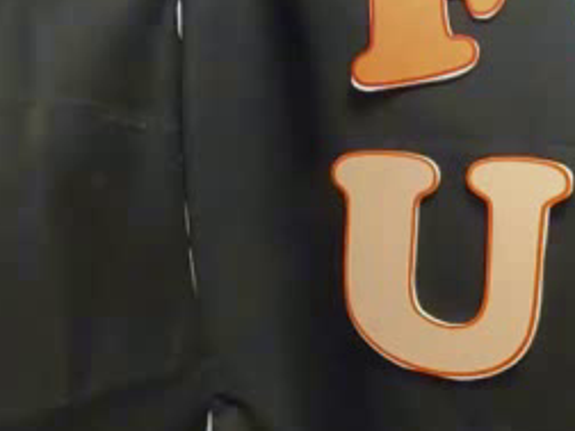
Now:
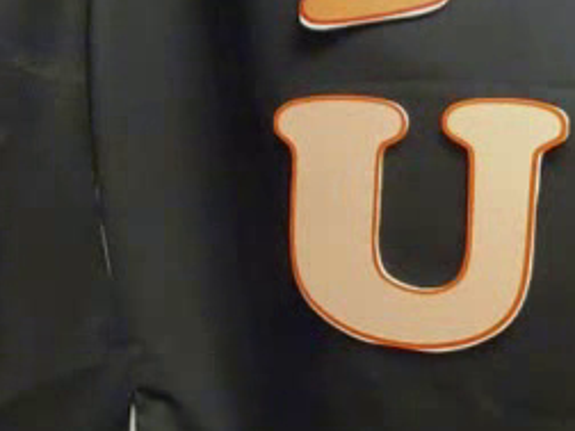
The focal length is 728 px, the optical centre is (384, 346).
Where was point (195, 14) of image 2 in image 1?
[271, 72]
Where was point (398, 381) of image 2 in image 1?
[430, 404]
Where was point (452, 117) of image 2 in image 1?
[475, 173]
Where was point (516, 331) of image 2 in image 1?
[526, 366]
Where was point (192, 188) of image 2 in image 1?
[267, 225]
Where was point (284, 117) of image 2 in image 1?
[339, 168]
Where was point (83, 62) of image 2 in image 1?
[175, 114]
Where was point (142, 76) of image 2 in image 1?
[226, 127]
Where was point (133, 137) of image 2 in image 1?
[218, 181]
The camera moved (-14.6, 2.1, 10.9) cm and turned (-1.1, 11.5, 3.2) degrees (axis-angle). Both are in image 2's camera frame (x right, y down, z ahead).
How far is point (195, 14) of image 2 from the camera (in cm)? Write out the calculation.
In image 1: (271, 72)
Lens distortion: too large to triangulate
Estimated depth ≈ 82.9 cm
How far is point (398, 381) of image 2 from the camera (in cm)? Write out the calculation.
In image 1: (430, 404)
Lens distortion: too large to triangulate
Estimated depth ≈ 84.7 cm
